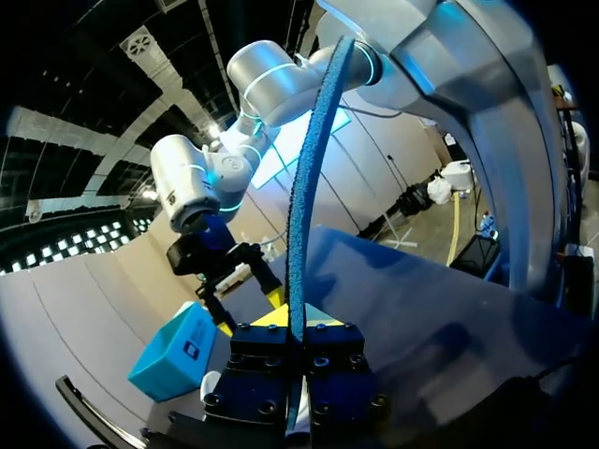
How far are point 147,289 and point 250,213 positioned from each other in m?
1.66

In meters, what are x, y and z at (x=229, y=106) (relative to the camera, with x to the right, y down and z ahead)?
(-1.789, -3.240, 4.258)

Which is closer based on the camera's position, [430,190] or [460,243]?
[460,243]

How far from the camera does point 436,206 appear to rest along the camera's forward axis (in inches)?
70.35

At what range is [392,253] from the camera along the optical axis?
1.458 ft

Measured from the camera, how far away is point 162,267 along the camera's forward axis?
89.01 inches

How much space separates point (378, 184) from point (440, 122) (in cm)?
197.3

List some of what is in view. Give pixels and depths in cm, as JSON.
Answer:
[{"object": "insole", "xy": [305, 186], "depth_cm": 6.9}]

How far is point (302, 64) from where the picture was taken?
27.8 centimetres

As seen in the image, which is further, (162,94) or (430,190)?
(162,94)

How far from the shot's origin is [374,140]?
2.11 meters

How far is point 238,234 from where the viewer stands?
2.34m

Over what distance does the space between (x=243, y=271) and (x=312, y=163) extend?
6.402 feet

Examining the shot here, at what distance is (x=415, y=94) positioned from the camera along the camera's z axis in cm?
29.8

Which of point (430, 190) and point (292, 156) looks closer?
point (292, 156)

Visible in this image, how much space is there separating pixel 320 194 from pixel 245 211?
2.935ft

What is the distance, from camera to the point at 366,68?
30.9 cm

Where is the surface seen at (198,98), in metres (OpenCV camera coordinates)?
(-2.262, -2.989, 3.382)
